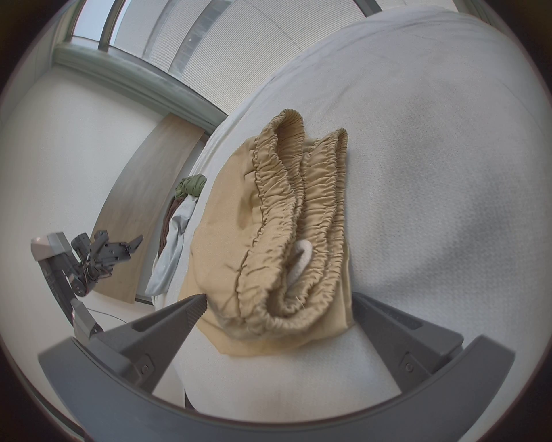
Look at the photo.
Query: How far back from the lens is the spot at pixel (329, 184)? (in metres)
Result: About 0.087 m
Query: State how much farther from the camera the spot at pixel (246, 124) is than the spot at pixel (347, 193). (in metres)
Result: About 0.314 m
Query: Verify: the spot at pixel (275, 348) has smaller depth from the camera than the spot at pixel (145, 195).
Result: Yes
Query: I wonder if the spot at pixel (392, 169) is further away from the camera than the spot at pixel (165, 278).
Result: No
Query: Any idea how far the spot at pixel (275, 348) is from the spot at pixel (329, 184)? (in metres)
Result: About 0.118 m
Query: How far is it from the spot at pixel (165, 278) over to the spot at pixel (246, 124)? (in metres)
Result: About 0.551 m
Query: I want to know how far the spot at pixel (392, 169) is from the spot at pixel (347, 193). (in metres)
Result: About 0.036 m
